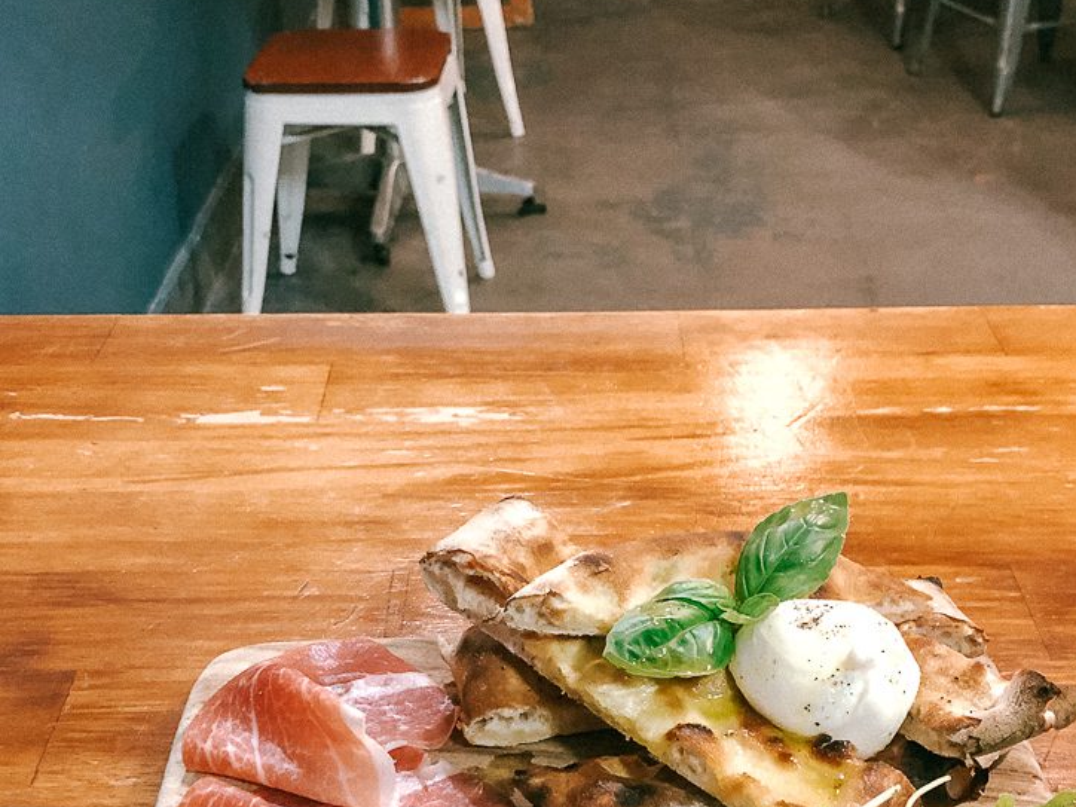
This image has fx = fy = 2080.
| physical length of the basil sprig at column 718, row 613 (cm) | 9.2 |
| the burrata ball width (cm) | 6.3 |
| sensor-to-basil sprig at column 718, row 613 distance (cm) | 70.0 |
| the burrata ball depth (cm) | 69.0 |
